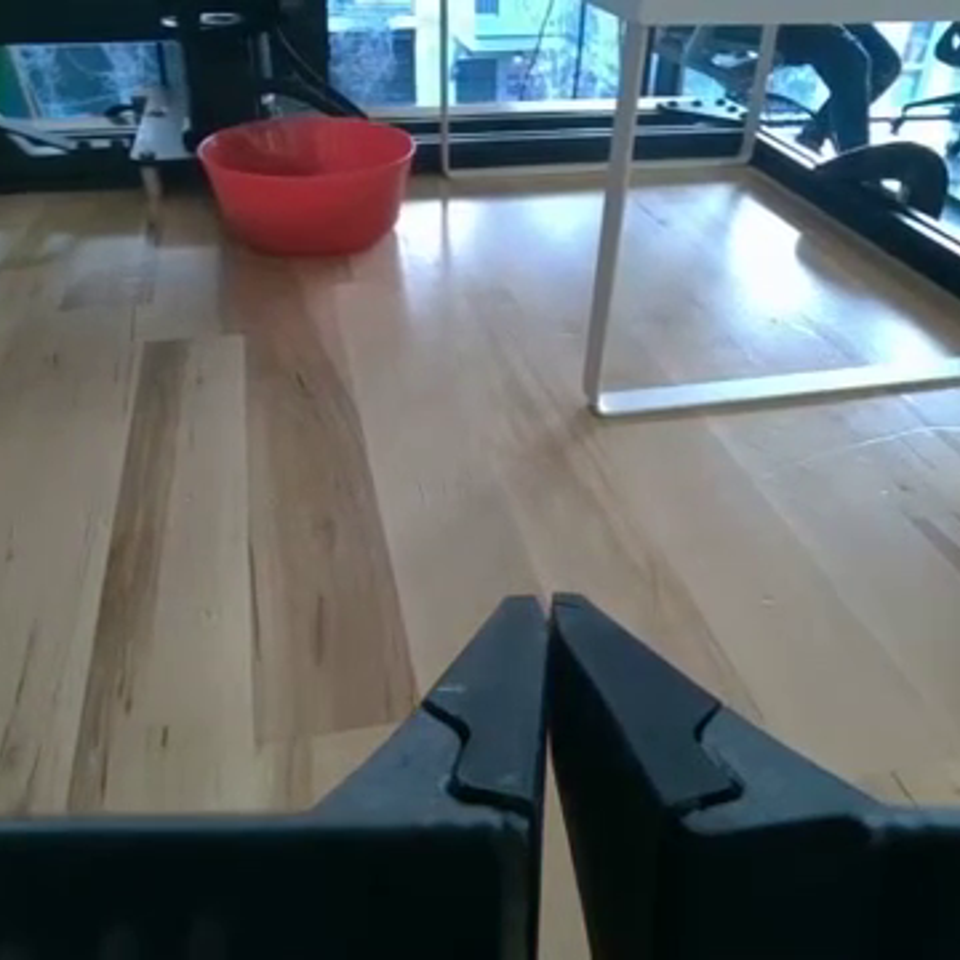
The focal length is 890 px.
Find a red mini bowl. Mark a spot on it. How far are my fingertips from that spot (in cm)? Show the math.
Where the fingertips would meet: pixel (554, 635), depth ≈ 10.9 cm
Red mini bowl: pixel (321, 188), depth ≈ 44.6 cm
Forward = object depth - fingertip depth = 44.6 - 10.9 = 33.7 cm
Right of the fingertips ≈ -8.5 cm
Down from the fingertips ≈ -16.9 cm
Total distance = √(forward² + right² + down²) = √(33.7² + (-8.5)² + (-16.9)²) = 38.6 cm
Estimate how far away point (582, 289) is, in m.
0.454
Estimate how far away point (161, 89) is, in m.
0.642
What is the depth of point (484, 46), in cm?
288.9
